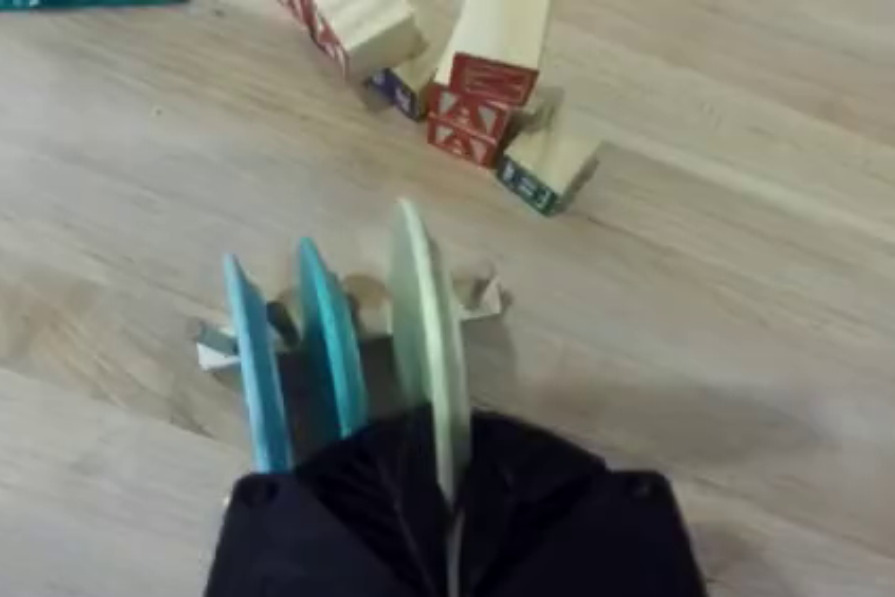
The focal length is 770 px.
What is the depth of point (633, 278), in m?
0.345
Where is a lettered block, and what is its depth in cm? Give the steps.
Location: (468, 87)
Edge pixels: (452, 36), (541, 55)
Span in the image = sqrt((541 - 452)**2 + (55 - 36)**2) = 91 px
Real span ~ 3.0 cm
Depth = focal length * real span / span in the image = 770 * 3.0 / 91 = 25.4 cm
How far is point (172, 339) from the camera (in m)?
0.328
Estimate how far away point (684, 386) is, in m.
0.342
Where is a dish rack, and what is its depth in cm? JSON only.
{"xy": [483, 299], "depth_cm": 33.6}
